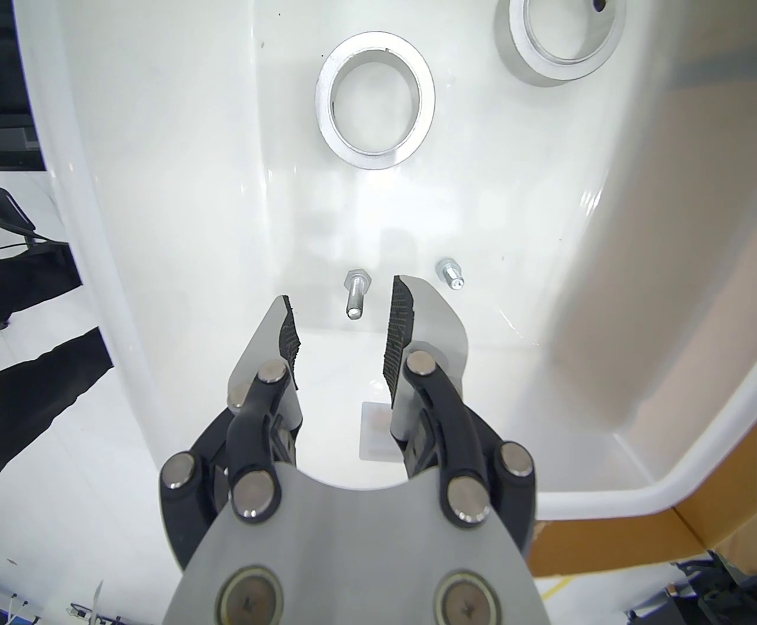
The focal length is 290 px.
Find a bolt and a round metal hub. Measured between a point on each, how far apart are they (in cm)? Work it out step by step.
Bolt: at (447, 270), depth: about 15.3 cm
Round metal hub: at (387, 48), depth: about 10.9 cm
Offset in the image plane: about 9.1 cm
Depth offset = 15.3 - 10.9 = 4.4 cm
Distance = sqrt(offset in the image plane^2 + depth offset^2) = sqrt(9.1^2 + 4.4^2) = 10.1 cm
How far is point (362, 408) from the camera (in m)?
0.137
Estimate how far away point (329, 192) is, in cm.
14.3
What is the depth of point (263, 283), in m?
0.166
